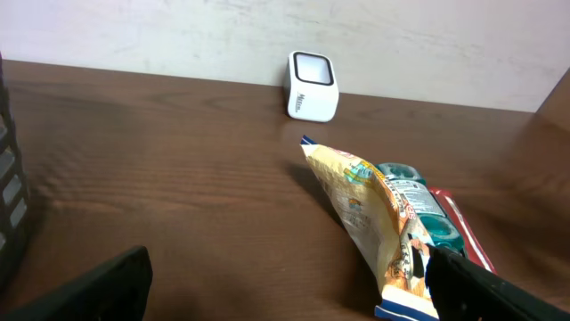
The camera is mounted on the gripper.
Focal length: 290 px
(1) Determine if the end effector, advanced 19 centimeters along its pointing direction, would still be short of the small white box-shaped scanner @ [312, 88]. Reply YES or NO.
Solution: YES.
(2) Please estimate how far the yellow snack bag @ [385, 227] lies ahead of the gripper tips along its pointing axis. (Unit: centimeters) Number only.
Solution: 12.1
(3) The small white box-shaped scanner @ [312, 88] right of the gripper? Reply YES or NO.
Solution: YES.
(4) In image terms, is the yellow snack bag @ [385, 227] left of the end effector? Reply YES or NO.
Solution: NO.
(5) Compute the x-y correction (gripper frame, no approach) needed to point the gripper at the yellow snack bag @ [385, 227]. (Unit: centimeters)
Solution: 8.2 right, then 8.3 down
